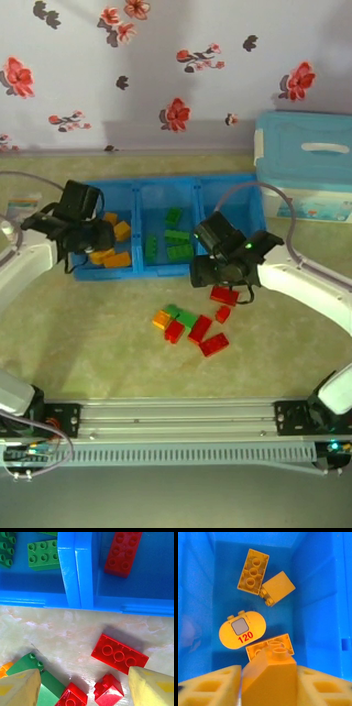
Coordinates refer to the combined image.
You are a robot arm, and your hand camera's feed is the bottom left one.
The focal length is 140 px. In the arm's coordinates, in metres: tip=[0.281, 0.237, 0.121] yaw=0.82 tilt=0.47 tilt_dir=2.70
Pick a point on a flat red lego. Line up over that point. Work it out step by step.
Flat red lego: pixel (119, 653)
Where the gripper would land: (94, 648)
Gap right in the image ~ 0.032 m
Gap up in the image ~ -0.006 m
Image right, in the arm's axes = (cos(yaw), sin(yaw)) = (cos(0.82), sin(0.82)) = (0.682, 0.731)
Image up, in the arm's axes = (-sin(yaw), cos(yaw)) = (-0.731, 0.682)
Move = gap right * image right + gap up * image up = 0.032 * (0.682, 0.731) + (-0.006) * (-0.731, 0.682) = (0.026, 0.019) m
Target = tip + move = (0.281, 0.237) + (0.026, 0.019) = (0.307, 0.256) m
Distance to move = sqrt(0.026**2 + 0.019**2) = 0.032 m
Already lined up (within 0.02 m)? 0.032 >= 0.02, so no
